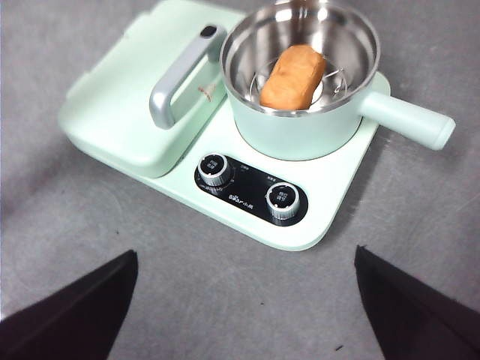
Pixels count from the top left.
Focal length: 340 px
<question>Compute the distance along the gripper's forward axis from the finger tips to the orange-brown potato.
Options: 23.6 centimetres | 11.6 centimetres</question>
<answer>23.6 centimetres</answer>
<question>Find the distance between the pot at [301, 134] and the camera.
Options: 33.6 centimetres | 72.2 centimetres</question>
<answer>33.6 centimetres</answer>
<question>State whether the pot appears left or right of the gripper.
Options: left | right</question>
<answer>right</answer>
<question>The orange-brown potato is on the left or the right of the end effector?
Options: left | right</question>
<answer>right</answer>
<question>As seen by the hand camera, should the hand move up or down to line up on the orange-brown potato?
Options: down | up</question>
<answer>up</answer>
